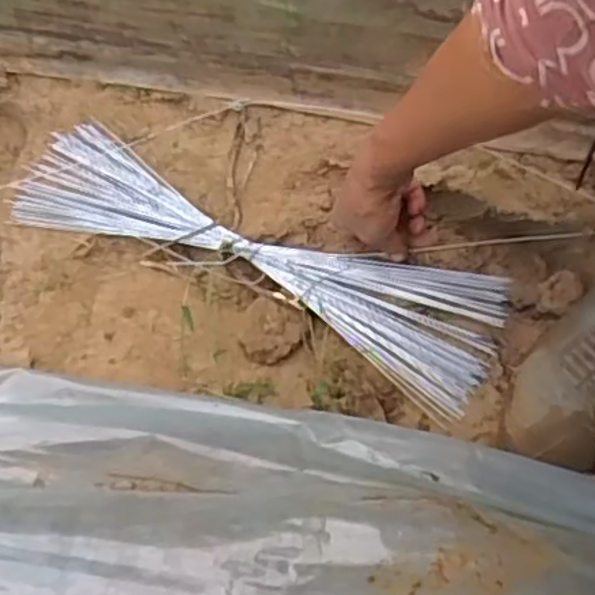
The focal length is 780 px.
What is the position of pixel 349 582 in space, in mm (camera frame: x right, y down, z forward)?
(29, 152, 441)

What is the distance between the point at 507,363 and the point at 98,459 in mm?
327

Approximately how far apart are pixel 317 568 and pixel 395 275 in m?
0.278

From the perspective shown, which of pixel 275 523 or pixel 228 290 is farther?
pixel 228 290

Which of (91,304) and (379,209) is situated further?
(91,304)

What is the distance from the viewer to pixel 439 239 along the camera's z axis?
2.466 feet

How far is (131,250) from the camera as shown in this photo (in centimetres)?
71.4

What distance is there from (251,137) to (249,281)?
0.468 ft

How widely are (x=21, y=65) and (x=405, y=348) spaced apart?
1.474 ft

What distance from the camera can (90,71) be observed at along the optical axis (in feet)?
2.445

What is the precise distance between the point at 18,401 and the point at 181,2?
0.348 meters

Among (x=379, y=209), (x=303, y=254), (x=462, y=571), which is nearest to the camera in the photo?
(x=462, y=571)

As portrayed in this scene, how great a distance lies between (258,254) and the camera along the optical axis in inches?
26.97

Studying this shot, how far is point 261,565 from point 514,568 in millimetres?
139

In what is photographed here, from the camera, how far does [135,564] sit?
448 millimetres

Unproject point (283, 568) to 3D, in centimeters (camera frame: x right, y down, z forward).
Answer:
(-0.6, 14.6, 44.8)

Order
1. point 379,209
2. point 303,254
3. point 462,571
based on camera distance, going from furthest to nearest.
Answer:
1. point 303,254
2. point 379,209
3. point 462,571

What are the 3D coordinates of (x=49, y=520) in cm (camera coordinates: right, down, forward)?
(-13.7, 12.3, 47.0)

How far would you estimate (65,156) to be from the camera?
0.735 m

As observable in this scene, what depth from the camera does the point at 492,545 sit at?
1.494 ft

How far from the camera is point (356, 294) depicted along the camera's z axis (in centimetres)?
66.3

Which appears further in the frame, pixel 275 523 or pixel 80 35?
pixel 80 35

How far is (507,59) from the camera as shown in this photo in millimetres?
376
